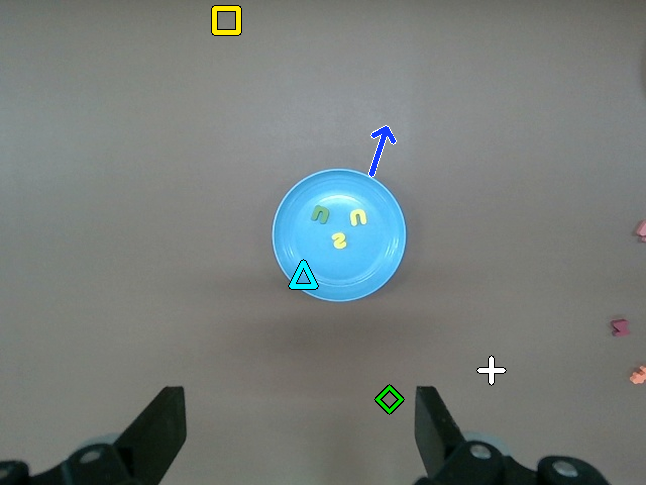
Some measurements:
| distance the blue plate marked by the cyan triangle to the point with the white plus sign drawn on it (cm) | 34.0 |
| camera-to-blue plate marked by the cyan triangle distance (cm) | 59.9 |
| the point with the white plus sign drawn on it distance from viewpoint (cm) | 62.6 |
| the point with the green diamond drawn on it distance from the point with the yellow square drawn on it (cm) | 63.4 |
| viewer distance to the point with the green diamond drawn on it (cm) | 64.0 |
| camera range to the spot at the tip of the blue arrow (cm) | 57.8 |
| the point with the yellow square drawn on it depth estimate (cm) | 56.2 |
